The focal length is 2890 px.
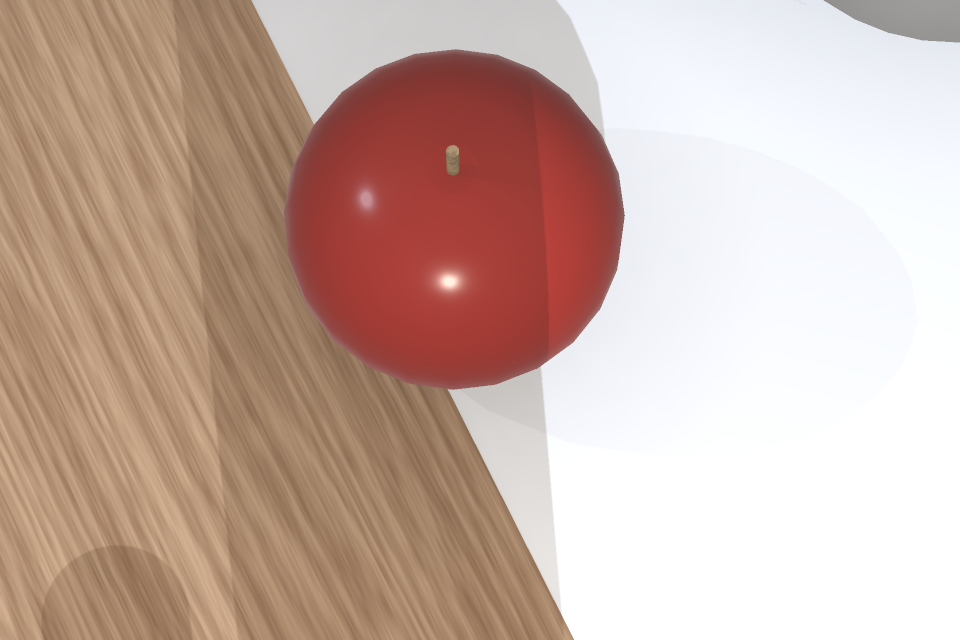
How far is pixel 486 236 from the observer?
1.806 ft

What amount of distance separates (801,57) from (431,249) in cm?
11.8

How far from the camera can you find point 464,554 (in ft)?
1.95

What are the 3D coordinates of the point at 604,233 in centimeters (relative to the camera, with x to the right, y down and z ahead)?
(2.4, -1.7, 56.6)

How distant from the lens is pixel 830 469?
601 mm

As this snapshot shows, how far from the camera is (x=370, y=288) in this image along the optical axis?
0.56m

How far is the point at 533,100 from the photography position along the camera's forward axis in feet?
1.85

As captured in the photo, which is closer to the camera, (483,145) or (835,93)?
(483,145)

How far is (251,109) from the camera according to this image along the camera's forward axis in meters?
0.62

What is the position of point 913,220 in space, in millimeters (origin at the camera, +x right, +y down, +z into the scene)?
(92, -21, 616)

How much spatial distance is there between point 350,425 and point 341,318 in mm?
44

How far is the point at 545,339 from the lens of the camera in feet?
1.86

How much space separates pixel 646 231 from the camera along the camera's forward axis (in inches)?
24.22

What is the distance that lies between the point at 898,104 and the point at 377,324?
13.5 centimetres

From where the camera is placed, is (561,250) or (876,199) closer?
(561,250)

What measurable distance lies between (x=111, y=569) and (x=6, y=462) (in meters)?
0.03

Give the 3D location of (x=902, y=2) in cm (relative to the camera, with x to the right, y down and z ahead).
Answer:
(8.9, -6.7, 61.1)

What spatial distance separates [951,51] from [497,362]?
13.4 centimetres

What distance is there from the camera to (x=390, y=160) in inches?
21.82

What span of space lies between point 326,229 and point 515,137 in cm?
4.1
